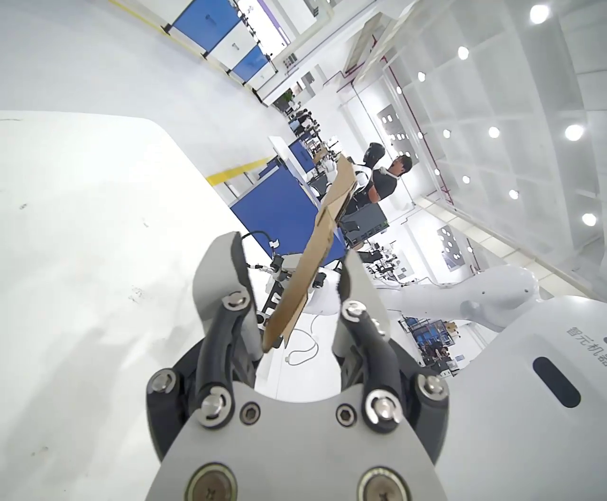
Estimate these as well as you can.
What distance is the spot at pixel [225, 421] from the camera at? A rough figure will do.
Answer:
Its depth is about 6 centimetres.
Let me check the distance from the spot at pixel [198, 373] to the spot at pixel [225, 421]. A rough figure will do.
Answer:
Roughly 2 centimetres in a straight line.
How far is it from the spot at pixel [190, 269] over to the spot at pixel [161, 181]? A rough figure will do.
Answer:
Approximately 21 centimetres.
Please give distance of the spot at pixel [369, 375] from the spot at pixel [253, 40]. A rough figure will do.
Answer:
Just about 624 centimetres.
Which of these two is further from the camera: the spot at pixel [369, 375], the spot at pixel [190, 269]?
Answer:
The more distant is the spot at pixel [190, 269].
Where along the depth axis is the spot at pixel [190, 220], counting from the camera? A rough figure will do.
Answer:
Depth: 50 centimetres.
